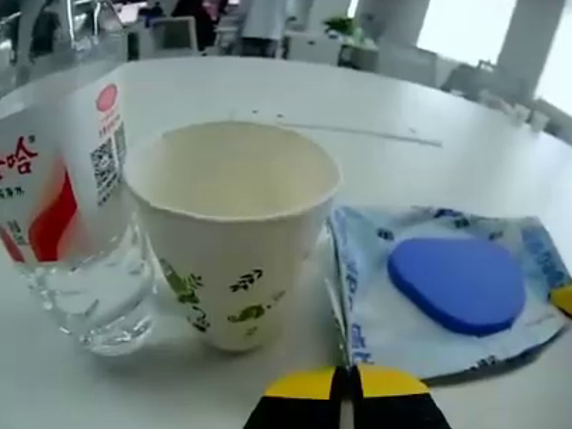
Seen from the camera, the blue-printed bag near (384, 320) lies at a depth of 13.6 centimeters.
Of pixel (477, 282) and the empty paper cup near (232, 232), the shallower in depth is the empty paper cup near (232, 232).
The camera sees pixel (338, 237) at a depth of 16.3 centimeters.
